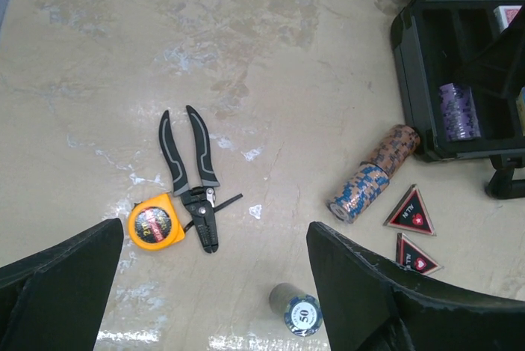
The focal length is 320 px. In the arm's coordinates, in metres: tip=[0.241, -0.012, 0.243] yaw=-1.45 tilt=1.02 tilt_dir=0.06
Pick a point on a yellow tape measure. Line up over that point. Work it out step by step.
Yellow tape measure: pixel (152, 224)
Spot straight below the gripper: (201, 229)
Error right in the image ≈ -0.054 m
Error up in the image ≈ 0.006 m
Image right, in the arm's axes = (cos(yaw), sin(yaw)) = (cos(-1.45), sin(-1.45)) = (0.121, -0.993)
Image up, in the arm's axes = (-sin(yaw), cos(yaw)) = (0.993, 0.121)
Move = error right × image right + error up × image up = -0.054 × (0.121, -0.993) + 0.006 × (0.993, 0.121) = (-0.001, 0.054) m
New position = tip + move = (0.241, -0.012) + (-0.001, 0.054) = (0.240, 0.042) m
Distance to move = √((-0.001)² + 0.054²) = 0.054 m
Lined up before the move (within 0.02 m)? 0.054 ≥ 0.02, so no
